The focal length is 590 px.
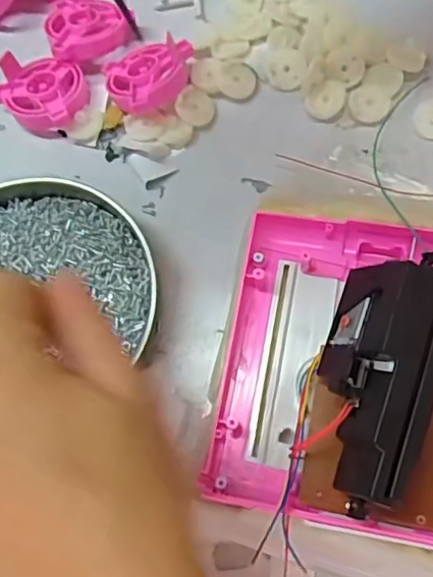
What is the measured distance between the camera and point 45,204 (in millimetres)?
329

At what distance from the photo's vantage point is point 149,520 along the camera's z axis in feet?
0.510

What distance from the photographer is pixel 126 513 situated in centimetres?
15.4

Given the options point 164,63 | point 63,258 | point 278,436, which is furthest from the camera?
point 164,63

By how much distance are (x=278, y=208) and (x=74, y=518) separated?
0.596ft

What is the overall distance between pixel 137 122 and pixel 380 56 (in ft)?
0.483

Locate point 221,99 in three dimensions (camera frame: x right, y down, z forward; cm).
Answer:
(0.3, -11.3, 35.2)

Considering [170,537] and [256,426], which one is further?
[256,426]

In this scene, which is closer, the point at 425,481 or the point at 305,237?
the point at 425,481

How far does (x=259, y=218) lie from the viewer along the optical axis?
28.0 centimetres

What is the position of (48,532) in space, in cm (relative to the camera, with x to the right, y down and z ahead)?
(-4.1, 6.0, 14.8)

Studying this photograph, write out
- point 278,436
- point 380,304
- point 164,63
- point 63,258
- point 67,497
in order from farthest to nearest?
point 164,63 > point 63,258 > point 278,436 > point 380,304 > point 67,497

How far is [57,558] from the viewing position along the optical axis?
14.7cm

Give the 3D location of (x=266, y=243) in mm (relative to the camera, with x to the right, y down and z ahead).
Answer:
(24, -22, 284)

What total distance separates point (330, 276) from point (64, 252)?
134mm

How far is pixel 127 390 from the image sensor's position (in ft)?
0.588

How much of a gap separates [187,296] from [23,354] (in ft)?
0.521

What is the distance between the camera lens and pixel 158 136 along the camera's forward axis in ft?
1.133

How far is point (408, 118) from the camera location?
331 millimetres

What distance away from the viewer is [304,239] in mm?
282

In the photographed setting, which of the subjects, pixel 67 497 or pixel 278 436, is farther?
pixel 278 436

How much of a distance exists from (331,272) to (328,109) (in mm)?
114

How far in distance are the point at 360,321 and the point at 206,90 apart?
184 millimetres
